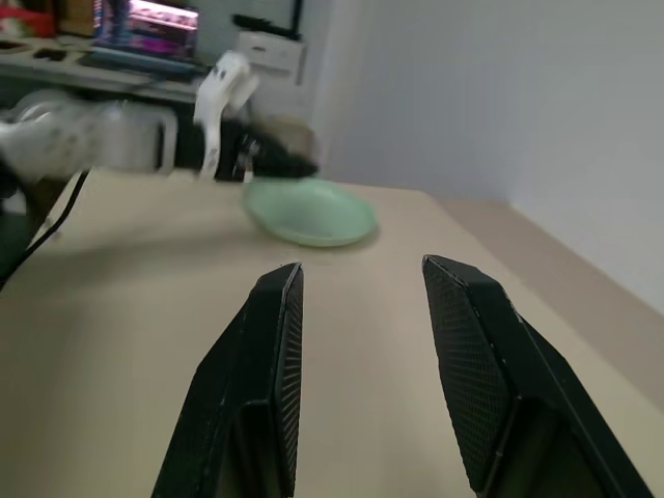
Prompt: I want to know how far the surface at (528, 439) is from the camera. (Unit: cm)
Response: 5.9 cm

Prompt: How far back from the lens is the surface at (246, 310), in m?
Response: 0.073 m

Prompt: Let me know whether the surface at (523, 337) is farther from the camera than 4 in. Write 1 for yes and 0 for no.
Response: 0

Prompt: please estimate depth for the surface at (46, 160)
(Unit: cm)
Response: 32.8 cm

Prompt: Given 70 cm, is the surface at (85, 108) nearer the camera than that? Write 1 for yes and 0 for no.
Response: 1

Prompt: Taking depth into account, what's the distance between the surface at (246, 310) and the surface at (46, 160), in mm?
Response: 343 mm

